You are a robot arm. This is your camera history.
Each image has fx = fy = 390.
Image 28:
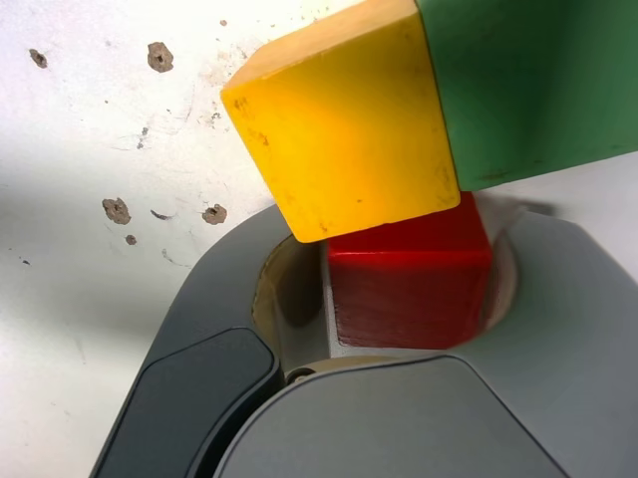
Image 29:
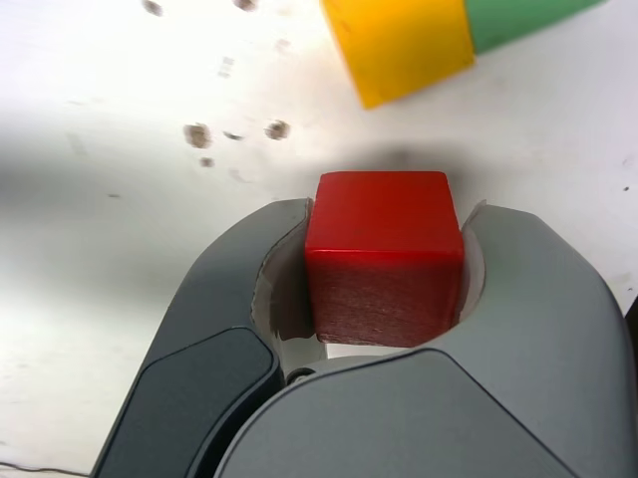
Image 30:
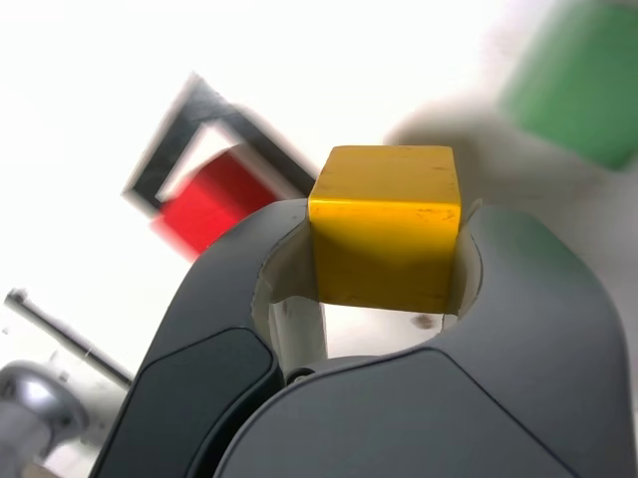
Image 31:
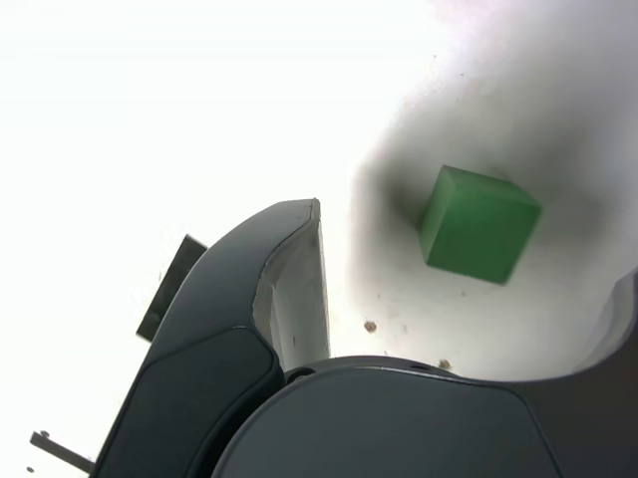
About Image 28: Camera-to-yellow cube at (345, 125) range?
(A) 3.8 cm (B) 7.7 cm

(B) 7.7 cm

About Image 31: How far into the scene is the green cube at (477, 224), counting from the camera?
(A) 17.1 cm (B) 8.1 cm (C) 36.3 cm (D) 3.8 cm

(A) 17.1 cm

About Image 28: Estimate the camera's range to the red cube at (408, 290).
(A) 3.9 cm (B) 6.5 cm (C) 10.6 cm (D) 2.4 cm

(C) 10.6 cm

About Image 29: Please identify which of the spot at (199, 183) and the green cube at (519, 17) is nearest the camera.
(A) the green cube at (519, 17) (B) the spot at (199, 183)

(A) the green cube at (519, 17)

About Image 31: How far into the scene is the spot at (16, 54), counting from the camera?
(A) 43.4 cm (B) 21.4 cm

(B) 21.4 cm

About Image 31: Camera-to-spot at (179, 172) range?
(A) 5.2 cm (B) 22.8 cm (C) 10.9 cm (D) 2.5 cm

(B) 22.8 cm

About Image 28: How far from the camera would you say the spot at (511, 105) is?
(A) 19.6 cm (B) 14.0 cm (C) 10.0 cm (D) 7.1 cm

(D) 7.1 cm

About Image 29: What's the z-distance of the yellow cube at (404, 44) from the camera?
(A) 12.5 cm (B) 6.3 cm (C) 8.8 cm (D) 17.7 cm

(A) 12.5 cm

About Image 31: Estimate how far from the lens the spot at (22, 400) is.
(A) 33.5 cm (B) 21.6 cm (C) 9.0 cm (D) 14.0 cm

(A) 33.5 cm

